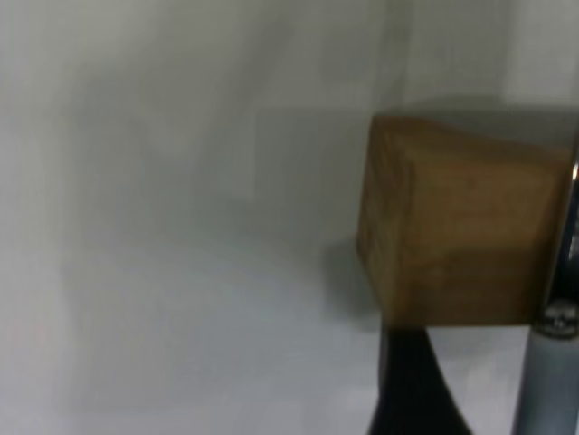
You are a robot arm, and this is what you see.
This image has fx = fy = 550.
- Tell me the distance between the camera and the wooden block at <461, 227>. Use cm. If it isn't there, say null.
- 9.6 centimetres
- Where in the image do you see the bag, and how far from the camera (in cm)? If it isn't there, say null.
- null
